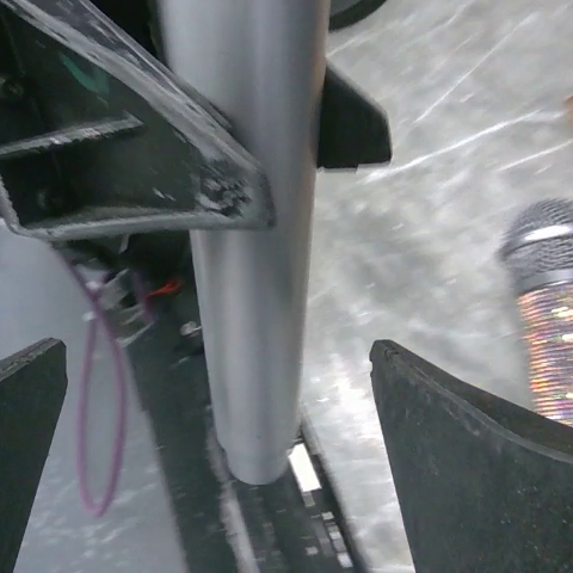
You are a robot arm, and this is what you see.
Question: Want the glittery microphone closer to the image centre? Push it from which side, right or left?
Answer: right

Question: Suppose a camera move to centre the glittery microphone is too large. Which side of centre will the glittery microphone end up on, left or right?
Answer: left

